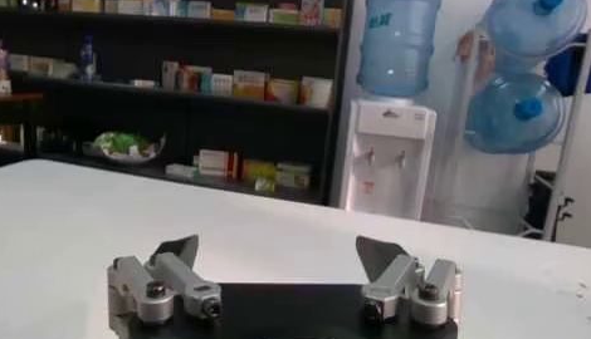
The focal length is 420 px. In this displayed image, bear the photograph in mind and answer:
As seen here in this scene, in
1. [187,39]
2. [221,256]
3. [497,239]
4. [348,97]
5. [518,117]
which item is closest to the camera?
[221,256]

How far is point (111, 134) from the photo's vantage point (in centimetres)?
186.2

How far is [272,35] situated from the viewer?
5.957 ft

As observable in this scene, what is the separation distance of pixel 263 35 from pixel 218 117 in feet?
1.411

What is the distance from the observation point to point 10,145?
2016 mm

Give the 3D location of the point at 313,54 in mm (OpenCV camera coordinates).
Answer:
(76, -503, 1811)

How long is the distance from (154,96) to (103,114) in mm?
315

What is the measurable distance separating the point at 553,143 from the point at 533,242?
1.317 meters

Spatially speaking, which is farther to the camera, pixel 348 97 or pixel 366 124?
pixel 348 97

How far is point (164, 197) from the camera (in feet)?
2.025

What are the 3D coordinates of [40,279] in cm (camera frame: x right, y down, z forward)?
(-24.1, 10.4, 37.6)

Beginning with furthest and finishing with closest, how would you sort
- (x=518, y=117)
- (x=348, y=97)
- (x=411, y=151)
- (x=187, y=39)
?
(x=187, y=39), (x=348, y=97), (x=411, y=151), (x=518, y=117)

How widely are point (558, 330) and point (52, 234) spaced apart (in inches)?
20.74

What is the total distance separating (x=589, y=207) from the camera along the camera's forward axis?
1797 mm

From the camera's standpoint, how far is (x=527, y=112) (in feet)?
4.308

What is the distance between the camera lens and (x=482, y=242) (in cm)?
57.6

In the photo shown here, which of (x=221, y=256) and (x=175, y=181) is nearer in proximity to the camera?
(x=221, y=256)

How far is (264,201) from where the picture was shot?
64.2cm

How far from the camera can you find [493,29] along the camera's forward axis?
4.582ft

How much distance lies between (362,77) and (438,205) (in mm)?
596

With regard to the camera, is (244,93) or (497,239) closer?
(497,239)

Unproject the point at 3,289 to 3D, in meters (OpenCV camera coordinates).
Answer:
(-0.262, 0.108, 0.354)

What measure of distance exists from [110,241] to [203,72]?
1.534m
